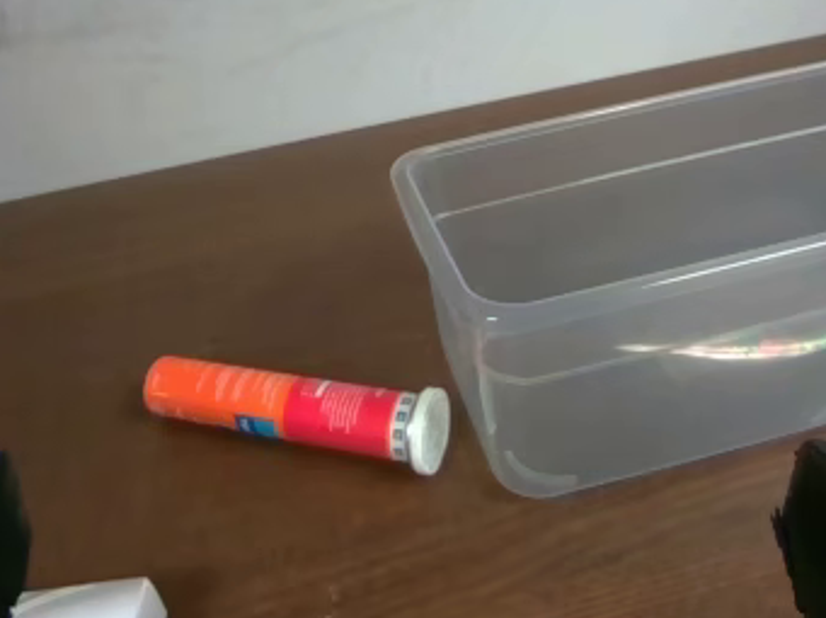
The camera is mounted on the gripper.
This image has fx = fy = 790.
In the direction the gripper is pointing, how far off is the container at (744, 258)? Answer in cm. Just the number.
16.1
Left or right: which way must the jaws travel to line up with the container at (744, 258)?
right
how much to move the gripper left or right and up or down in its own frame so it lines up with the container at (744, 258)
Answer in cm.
11.3 to the right / 5.9 down
